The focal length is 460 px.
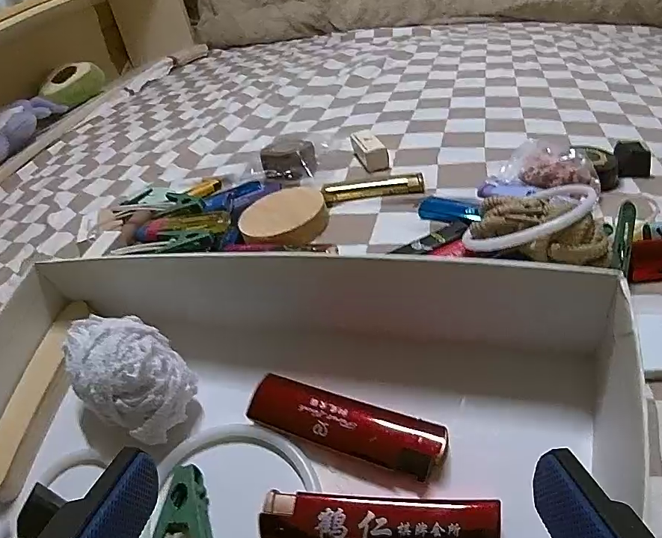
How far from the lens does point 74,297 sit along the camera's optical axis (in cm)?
26.7

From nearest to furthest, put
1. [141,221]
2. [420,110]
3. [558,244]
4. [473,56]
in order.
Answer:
[558,244] → [141,221] → [420,110] → [473,56]

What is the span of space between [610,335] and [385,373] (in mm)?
95

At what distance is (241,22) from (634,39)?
0.89 metres

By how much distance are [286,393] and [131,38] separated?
136.1 cm

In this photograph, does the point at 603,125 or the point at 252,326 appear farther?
the point at 603,125

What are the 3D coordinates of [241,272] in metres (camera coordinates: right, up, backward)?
(-0.040, -0.001, -0.202)

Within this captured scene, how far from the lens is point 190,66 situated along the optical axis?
3.264 feet

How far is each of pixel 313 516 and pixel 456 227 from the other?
206mm

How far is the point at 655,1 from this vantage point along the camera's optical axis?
667mm

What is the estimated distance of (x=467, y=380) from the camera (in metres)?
0.18

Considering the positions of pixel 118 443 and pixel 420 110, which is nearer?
pixel 118 443

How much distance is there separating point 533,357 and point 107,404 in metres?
0.19

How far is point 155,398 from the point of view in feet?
0.58

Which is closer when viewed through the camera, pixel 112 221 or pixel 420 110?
pixel 112 221

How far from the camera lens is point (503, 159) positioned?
0.36m

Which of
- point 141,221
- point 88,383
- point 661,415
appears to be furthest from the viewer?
point 141,221

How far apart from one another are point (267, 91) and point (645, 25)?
2.649 feet

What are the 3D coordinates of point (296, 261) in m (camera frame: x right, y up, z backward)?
(-0.014, 0.003, -0.189)

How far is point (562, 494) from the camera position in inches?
3.34

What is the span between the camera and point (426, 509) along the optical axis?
131mm

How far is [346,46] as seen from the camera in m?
0.85

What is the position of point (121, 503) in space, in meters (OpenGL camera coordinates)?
(-0.046, -0.049, -0.082)
